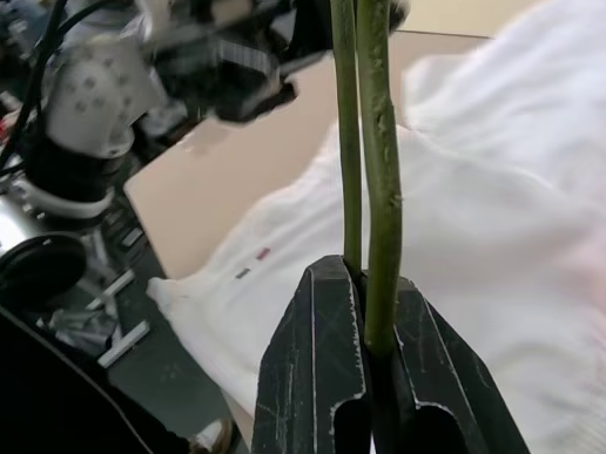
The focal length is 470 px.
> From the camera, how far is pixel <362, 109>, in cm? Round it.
6 cm.
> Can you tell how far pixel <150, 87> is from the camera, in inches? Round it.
11 in.
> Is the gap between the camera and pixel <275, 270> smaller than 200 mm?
No.
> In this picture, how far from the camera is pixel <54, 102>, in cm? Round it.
29 cm.
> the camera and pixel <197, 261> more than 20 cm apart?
Yes.
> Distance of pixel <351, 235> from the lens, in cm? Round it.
9 cm.
